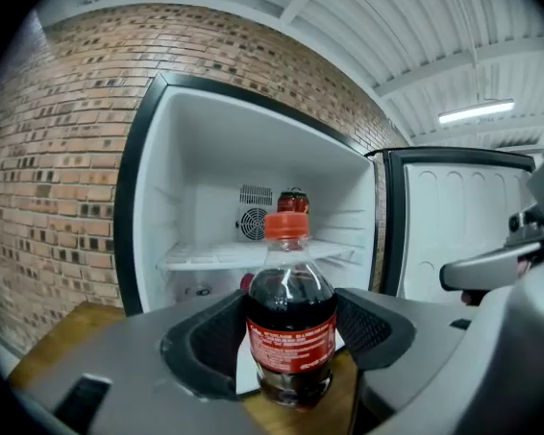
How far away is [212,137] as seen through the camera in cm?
21.2

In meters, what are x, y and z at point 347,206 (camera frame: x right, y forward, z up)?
(0.179, 0.317, 0.025)

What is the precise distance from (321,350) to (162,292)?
0.18 m

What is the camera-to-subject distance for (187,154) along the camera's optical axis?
246 millimetres

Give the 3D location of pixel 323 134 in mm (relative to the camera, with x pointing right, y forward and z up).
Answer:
(78, 200, 130)

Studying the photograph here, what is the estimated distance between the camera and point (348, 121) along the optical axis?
88.3cm

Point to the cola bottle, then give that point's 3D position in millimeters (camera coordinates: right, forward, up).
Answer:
(291,309), at (11, 78, -56)

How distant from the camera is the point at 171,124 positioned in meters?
0.14

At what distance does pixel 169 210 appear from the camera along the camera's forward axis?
19.5 cm

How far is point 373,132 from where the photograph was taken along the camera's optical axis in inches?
42.21

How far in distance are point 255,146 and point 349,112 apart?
1.14 metres

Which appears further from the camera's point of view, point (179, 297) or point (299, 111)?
point (179, 297)

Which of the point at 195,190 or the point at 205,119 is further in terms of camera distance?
the point at 195,190

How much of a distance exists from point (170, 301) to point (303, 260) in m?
0.21

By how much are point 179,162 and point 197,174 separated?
0.09 meters

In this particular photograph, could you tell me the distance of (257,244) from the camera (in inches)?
12.75

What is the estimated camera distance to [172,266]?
148mm

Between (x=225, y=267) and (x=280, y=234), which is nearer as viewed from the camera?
(x=280, y=234)
